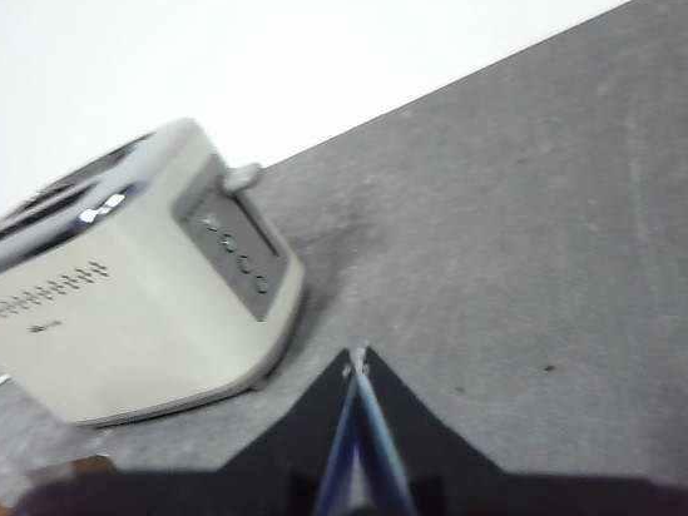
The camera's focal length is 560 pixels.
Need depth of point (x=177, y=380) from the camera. Roughly 42.0 centimetres
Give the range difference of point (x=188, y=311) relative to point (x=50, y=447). Roughly -14.5 centimetres
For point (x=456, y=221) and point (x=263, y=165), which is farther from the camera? Point (x=263, y=165)
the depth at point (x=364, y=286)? Roughly 47.3 centimetres
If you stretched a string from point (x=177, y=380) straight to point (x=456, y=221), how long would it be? Roughly 25.6 centimetres
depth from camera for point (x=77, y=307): Roughly 38.8 centimetres
